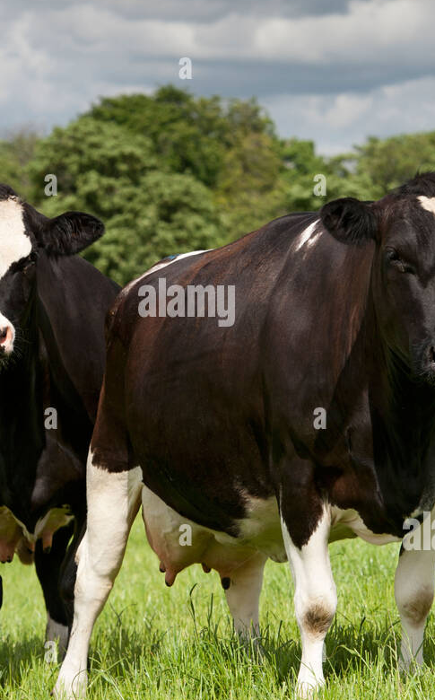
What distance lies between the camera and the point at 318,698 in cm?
500

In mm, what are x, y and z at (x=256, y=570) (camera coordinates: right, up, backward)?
(221, -1267, -6932)

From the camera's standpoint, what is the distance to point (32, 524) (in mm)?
7166

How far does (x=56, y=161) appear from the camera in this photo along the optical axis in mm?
61265

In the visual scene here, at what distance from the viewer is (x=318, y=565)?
5.24 meters

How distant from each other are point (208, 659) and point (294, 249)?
6.97ft

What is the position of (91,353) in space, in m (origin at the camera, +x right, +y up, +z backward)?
(-0.80, -0.02, -7.67)

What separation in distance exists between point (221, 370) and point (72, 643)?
2.00 metres

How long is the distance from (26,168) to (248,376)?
7408cm

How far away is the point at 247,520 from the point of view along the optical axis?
5.98 m

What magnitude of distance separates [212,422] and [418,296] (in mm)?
1559

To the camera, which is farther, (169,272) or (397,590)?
(169,272)

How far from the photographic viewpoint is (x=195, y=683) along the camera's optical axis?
5.80 meters

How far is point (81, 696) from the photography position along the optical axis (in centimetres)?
632

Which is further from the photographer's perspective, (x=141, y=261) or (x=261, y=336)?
(x=141, y=261)

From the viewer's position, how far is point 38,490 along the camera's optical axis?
707 centimetres

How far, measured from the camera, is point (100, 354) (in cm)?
773

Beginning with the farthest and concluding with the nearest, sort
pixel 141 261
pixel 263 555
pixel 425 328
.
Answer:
pixel 141 261 → pixel 263 555 → pixel 425 328

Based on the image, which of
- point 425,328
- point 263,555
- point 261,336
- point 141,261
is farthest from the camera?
point 141,261

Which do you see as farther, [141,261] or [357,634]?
[141,261]

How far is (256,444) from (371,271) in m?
1.07

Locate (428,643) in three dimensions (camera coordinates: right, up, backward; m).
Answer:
(1.06, -1.48, -6.11)

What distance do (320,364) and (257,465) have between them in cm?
66
